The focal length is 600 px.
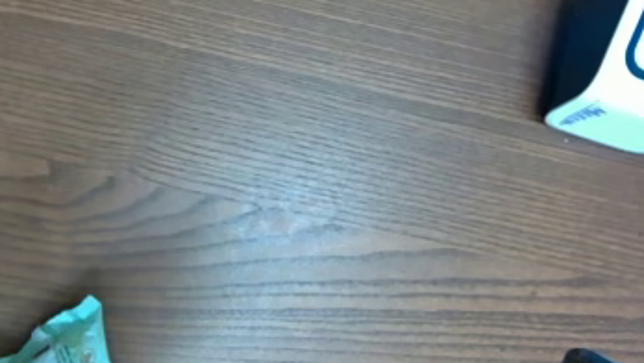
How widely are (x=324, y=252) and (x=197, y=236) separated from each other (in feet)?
0.27

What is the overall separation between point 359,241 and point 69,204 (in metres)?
0.18

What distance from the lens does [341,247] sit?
1.297 feet

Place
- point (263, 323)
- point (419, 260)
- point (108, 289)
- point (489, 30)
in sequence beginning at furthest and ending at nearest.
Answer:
point (489, 30) > point (419, 260) > point (263, 323) > point (108, 289)

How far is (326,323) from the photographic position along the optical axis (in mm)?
388

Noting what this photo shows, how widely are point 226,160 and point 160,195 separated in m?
0.05

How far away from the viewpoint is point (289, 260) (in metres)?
0.39

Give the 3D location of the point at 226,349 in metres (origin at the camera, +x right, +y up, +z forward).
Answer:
(-0.059, -0.103, 0.368)

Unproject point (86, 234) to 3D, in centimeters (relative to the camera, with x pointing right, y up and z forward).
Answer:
(-14.3, -3.2, 35.0)

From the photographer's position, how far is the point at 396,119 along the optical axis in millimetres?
414

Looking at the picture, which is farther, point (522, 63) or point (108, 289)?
point (522, 63)

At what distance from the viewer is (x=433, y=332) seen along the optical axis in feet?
1.34

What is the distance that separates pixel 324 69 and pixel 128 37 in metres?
0.13

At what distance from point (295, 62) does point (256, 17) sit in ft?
0.13

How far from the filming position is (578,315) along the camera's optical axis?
0.44m

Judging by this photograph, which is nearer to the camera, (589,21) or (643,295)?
(589,21)

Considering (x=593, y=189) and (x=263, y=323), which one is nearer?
(x=263, y=323)

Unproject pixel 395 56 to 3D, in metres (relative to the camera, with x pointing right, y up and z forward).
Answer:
(0.048, 0.085, 0.419)

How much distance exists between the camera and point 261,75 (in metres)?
0.39

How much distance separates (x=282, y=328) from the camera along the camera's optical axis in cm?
37.9

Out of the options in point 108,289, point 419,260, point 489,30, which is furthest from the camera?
point 489,30

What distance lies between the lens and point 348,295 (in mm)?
393

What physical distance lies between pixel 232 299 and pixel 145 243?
0.210 feet
